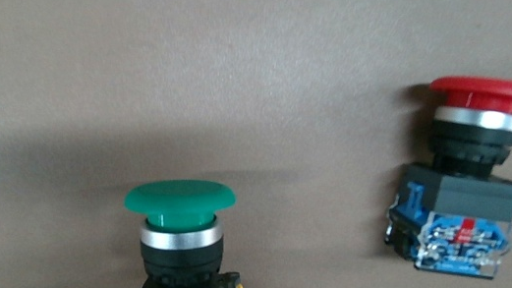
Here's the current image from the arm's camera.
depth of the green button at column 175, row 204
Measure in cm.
Estimated at 12.6 cm.
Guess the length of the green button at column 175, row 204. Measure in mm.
36 mm or so.
